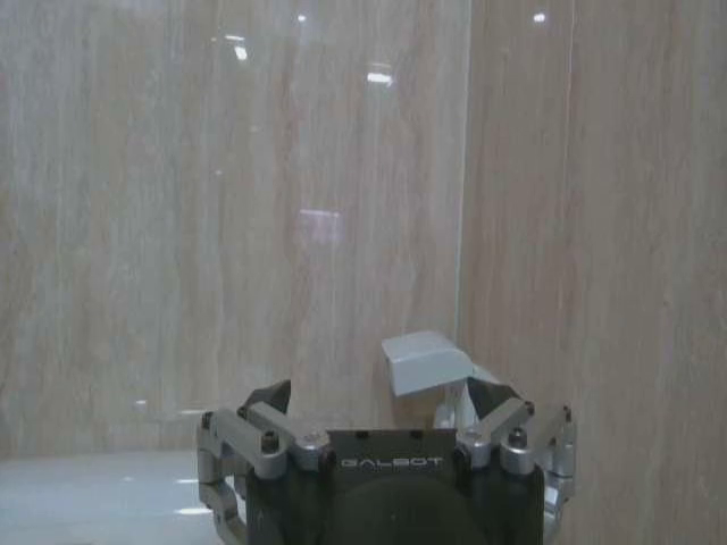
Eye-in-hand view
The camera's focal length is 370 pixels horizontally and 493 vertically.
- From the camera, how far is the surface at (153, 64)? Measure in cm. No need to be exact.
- ~52 centimetres
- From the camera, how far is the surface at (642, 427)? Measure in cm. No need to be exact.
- ~28 centimetres
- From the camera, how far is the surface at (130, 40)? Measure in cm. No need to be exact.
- ~52 centimetres
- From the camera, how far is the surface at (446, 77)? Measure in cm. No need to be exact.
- ~59 centimetres
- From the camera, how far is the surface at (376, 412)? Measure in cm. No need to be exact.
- ~59 centimetres
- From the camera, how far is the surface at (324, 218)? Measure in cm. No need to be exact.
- ~57 centimetres
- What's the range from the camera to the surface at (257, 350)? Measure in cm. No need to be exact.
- ~57 centimetres
